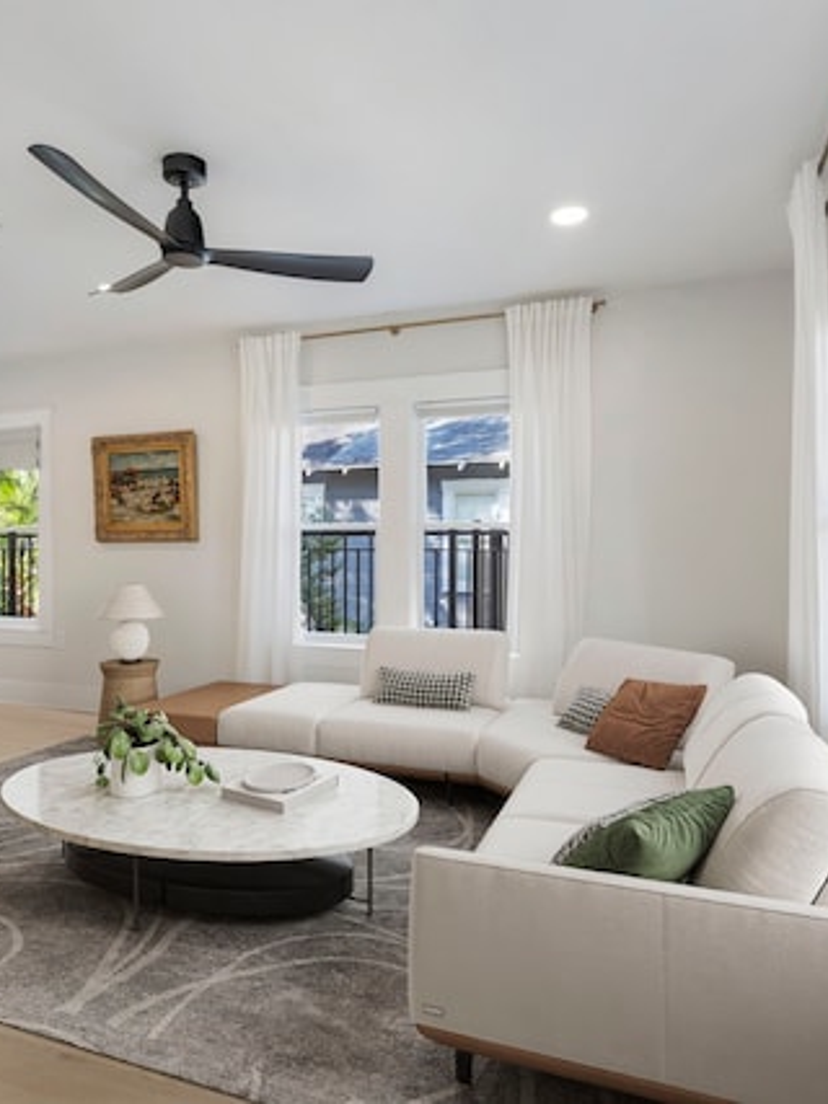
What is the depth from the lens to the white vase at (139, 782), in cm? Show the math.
Opposite edges: (105, 774), (165, 775)
True size parallel to the image plane ≈ 20.6 cm
Size in the image = sqrt((165 - 105)^2 + (775 - 774)^2) = 60 px
Focal length ≈ 790 px
Distance = focal length * true size / size in the image = 790 * 20.6 / 60 = 271.2 cm
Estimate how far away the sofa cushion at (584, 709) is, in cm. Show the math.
Opposite edges: (598, 687), (571, 732)
True size parallel to the image plane ≈ 24.5 cm
Size in the image = sqrt((598 - 571)^2 + (732 - 687)^2) = 52 px
Distance = focal length * true size / size in the image = 790 * 24.5 / 52 = 372.2 cm
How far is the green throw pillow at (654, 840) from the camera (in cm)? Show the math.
Opposite edges: (553, 856), (719, 832)
True size parallel to the image plane ≈ 37.0 cm
Size in the image = sqrt((719 - 553)^2 + (856 - 832)^2) = 168 px
Distance = focal length * true size / size in the image = 790 * 37.0 / 168 = 174.0 cm
